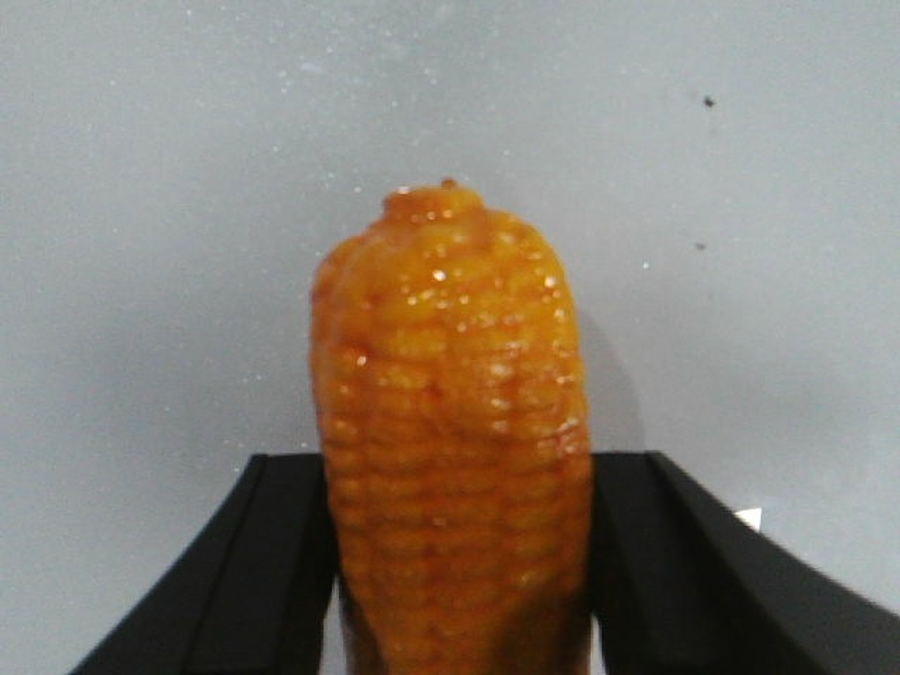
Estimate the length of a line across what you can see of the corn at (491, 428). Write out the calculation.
Actual size ≈ 3.6 cm
Edges: (324, 442), (585, 421)
Size in pixels = √((585 − 324)² + (442 − 421)²) = 262 px
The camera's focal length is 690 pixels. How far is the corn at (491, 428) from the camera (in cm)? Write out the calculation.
Depth = focal length × actual size / size in pixels = 690 × 3.6 / 262 = 9.5 cm
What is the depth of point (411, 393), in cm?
8.8
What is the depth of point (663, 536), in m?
0.091
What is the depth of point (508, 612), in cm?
9.4
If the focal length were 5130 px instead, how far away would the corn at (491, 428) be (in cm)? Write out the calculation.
Depth = focal length × actual size / size in pixels = 5130 × 3.6 / 262 = 70.5 cm
